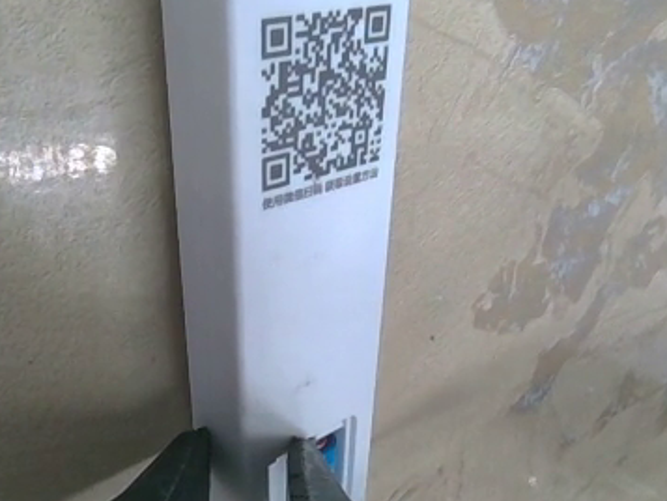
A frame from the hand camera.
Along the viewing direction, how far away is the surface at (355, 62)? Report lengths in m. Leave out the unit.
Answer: 0.116
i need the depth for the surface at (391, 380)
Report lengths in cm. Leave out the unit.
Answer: 19.2
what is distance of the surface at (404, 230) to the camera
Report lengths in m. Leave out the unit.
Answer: 0.173
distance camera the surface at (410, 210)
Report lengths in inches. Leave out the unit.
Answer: 6.7
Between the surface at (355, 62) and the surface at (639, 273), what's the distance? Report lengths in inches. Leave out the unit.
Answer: 7.3
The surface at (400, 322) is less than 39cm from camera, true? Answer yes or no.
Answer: yes
